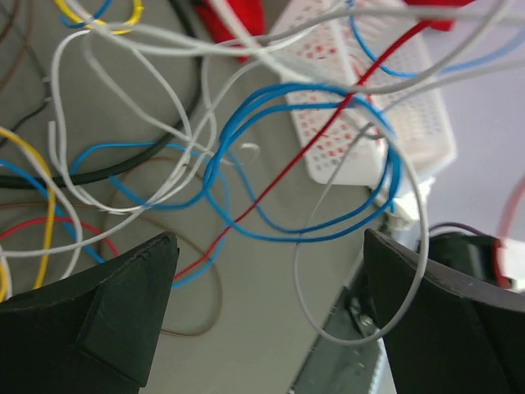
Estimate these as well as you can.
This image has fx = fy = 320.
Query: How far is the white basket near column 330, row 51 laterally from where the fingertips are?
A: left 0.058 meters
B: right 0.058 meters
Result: B
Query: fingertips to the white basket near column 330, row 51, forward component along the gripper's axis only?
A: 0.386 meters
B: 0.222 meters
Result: B
